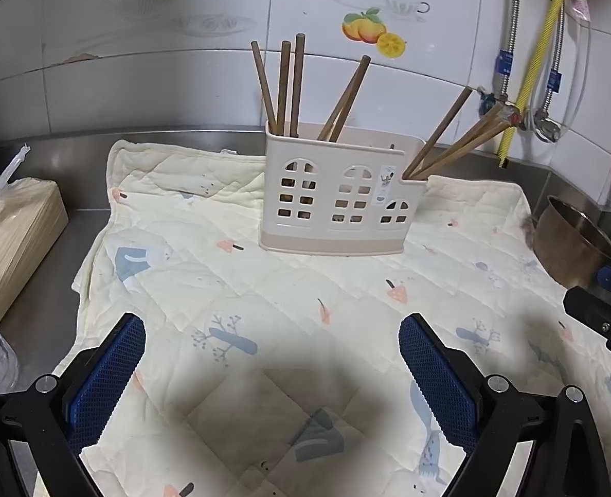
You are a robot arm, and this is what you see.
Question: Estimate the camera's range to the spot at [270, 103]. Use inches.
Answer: 12.8 in.

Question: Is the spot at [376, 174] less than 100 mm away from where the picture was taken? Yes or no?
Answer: No.

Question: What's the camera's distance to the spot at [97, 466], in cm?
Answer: 15.0 cm.

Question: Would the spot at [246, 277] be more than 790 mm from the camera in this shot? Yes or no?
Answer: No.

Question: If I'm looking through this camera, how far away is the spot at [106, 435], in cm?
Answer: 17.1 cm.

